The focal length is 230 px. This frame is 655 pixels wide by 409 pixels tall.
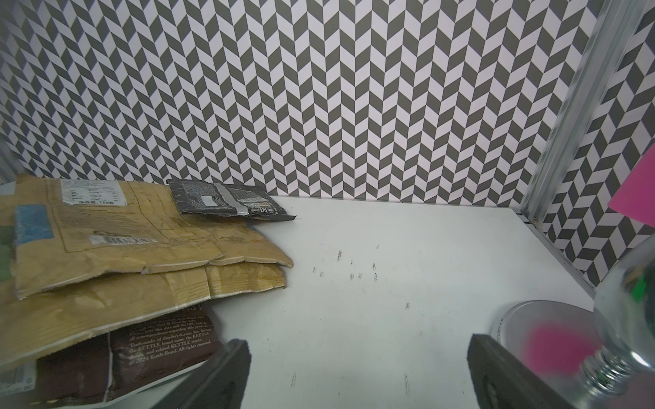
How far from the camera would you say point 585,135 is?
0.359 metres

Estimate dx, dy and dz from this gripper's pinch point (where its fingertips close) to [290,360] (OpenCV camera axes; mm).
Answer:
(-50, 75, 113)

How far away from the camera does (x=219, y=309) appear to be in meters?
0.253

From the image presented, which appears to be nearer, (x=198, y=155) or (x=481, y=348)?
(x=481, y=348)

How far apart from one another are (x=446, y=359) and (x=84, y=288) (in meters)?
0.300

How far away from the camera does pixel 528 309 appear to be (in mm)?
255

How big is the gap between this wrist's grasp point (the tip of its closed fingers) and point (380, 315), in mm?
172

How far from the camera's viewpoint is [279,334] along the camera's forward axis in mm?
229

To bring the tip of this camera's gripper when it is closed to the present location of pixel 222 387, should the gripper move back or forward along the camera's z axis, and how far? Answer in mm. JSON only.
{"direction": "back", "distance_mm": 20}

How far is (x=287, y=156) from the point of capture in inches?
18.72

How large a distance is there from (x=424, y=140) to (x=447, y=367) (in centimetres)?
34.5

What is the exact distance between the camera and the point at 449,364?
0.687 ft

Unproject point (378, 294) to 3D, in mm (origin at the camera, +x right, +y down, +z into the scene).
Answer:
(47, 93, 275)

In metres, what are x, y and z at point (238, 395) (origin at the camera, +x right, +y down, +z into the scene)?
(-0.036, 0.062, 0.083)

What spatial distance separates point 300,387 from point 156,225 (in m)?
0.229

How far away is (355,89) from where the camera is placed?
1.321 feet

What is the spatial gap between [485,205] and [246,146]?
1.651ft

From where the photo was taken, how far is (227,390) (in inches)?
3.00

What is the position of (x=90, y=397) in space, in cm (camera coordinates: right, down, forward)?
(-17.8, 12.4, 16.3)

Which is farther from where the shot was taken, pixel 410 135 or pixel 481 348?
pixel 410 135

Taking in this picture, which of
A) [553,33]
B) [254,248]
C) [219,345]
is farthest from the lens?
[553,33]

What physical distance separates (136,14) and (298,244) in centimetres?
45.3

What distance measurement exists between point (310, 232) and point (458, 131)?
1.034ft

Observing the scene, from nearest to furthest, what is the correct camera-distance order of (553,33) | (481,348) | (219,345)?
1. (481,348)
2. (219,345)
3. (553,33)

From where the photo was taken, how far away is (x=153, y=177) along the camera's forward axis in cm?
53.2

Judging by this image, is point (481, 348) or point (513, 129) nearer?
point (481, 348)

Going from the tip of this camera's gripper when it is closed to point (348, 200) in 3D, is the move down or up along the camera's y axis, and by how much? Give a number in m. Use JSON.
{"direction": "up", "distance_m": 0.071}
